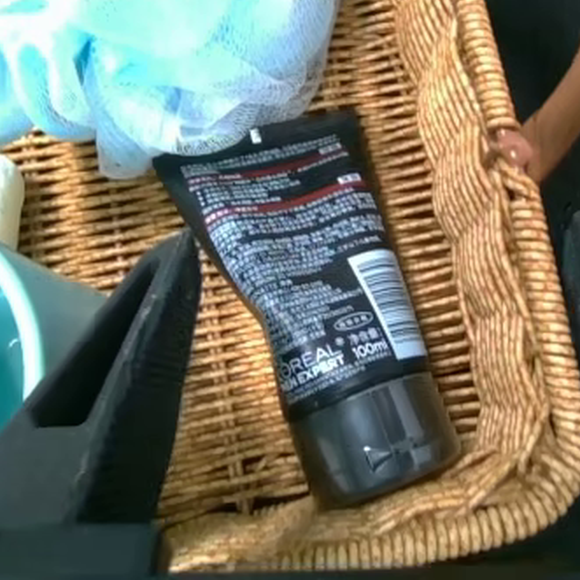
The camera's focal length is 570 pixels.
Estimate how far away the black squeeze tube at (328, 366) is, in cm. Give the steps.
Physical size: about 12.5 cm
Edge pixels: (252, 132), (372, 498)
Size in pixels = sqrt((372 - 252)^2 + (498 - 132)^2) = 385 px
Depth = focal length * physical size / size in pixels = 570 * 12.5 / 385 = 18.5 cm
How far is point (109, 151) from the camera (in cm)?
18.2
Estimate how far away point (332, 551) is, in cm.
13.9
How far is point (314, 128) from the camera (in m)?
0.206
